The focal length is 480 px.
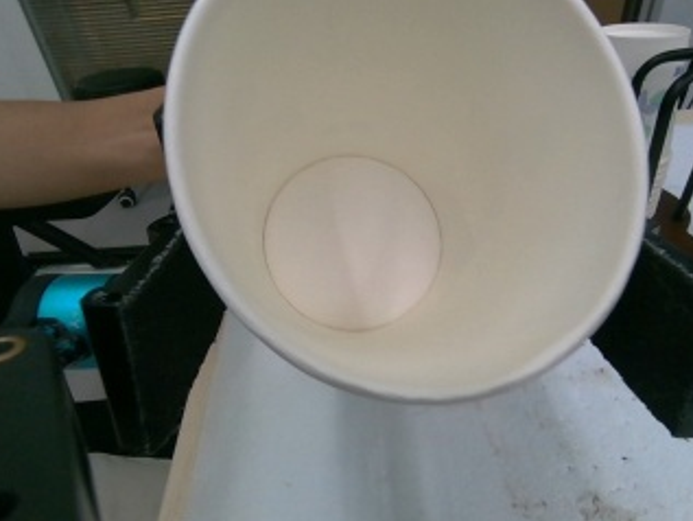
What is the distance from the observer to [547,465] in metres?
0.207

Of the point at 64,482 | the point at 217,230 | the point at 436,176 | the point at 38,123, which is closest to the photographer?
the point at 64,482

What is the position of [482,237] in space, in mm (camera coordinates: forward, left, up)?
(113, -33, 6)

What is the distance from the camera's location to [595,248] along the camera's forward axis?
0.246 ft

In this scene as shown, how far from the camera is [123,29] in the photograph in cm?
236.1

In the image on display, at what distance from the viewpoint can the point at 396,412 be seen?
238 mm

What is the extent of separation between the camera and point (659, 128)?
0.813 feet

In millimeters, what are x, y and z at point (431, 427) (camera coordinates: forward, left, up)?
(228, -41, -81)

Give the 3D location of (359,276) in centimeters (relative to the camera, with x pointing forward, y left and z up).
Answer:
(13.3, -0.4, -0.5)

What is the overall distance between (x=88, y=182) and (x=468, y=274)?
339mm

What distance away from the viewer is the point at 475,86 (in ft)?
0.319

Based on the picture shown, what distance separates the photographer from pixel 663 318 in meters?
0.083

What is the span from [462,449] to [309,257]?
13.9 cm

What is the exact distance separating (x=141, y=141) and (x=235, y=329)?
0.509 feet

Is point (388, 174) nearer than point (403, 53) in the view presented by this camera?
No

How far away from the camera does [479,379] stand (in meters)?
0.064

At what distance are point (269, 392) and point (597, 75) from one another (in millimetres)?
221

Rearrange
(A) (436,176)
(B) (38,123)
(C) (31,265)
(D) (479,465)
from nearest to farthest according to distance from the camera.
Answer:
(A) (436,176), (D) (479,465), (B) (38,123), (C) (31,265)

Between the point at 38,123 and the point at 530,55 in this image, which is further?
the point at 38,123

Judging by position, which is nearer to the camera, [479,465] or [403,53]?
[403,53]

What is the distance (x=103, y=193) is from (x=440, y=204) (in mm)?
367

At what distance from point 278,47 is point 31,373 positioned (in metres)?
0.065

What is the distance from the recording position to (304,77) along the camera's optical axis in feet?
0.320
